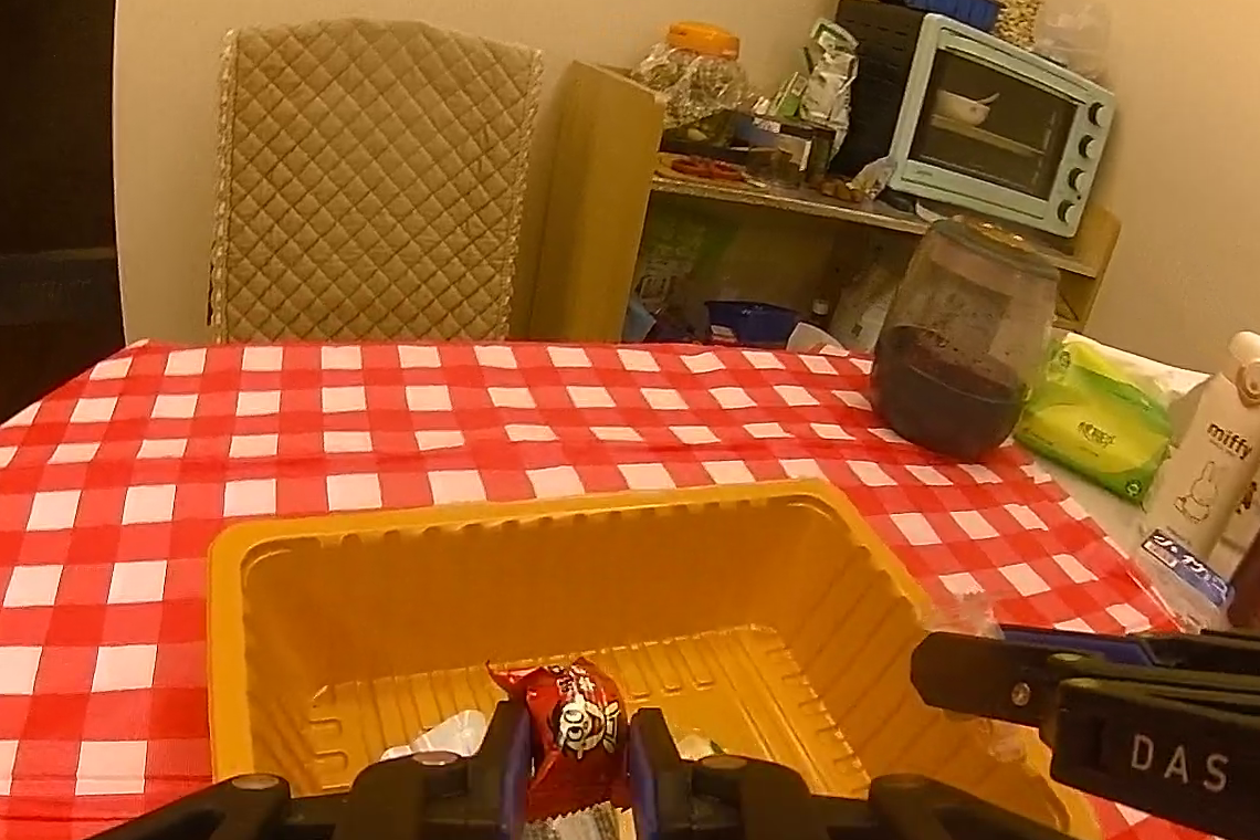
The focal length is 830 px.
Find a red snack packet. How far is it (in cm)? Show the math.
Pixel: (578, 710)
Endpoints: (553, 666), (577, 810)
Span in the image = √((577 - 553)² + (810 - 666)²) = 146 px
Actual span ≈ 2.7 cm
Distance from the camera = focal length × actual span / span in the image = 830 × 2.7 / 146 = 15.3 cm
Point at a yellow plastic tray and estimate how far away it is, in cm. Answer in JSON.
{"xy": [756, 615], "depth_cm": 38.5}
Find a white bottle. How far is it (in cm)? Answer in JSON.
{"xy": [1204, 480], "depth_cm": 49.0}
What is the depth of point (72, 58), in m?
2.067
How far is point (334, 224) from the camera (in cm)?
103.1
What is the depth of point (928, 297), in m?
0.540
